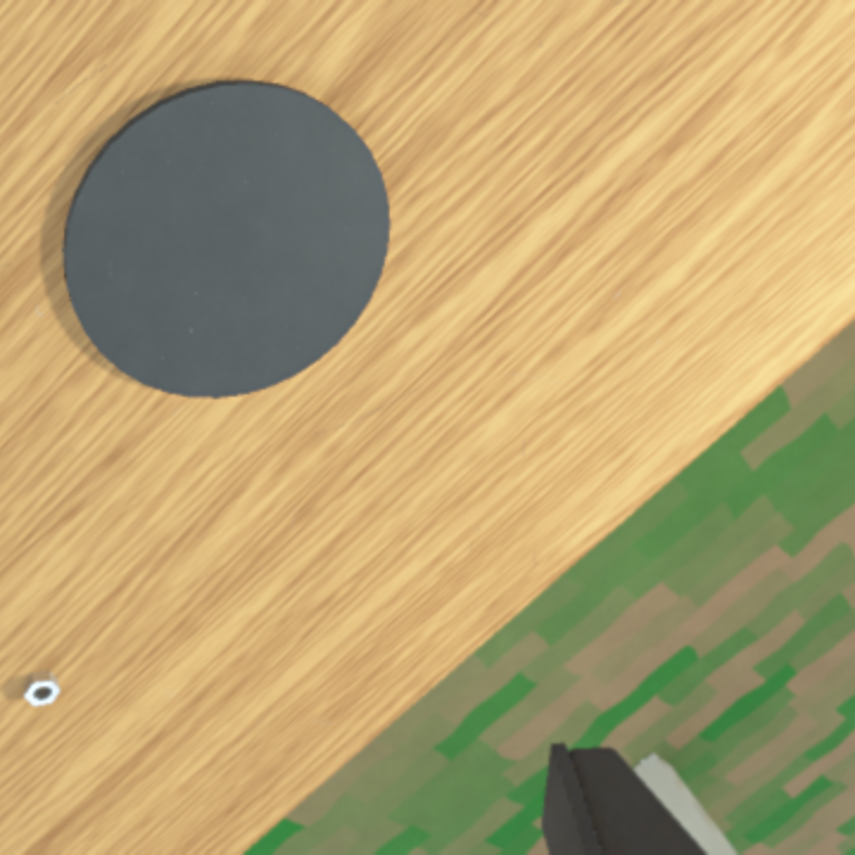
### What do the fingertips have to move, sideways, up/down and forward/back, to reach pixel column 3, row 153?
Left 3.7 centimeters, up 2.6 centimeters, forward 17.6 centimeters.

### How far is it from the fingertips to the coaster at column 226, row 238?
19.0 centimeters.

### Find: distance between gripper tips and the nut.
24.5 centimeters.

### If the gripper were to line up with pixel column 381, row 364, would it shift left or right?
Right.

### Measured only along the gripper's pointing direction, how far away from the fingertips is pixel column 381, row 364?
21.1 centimeters.

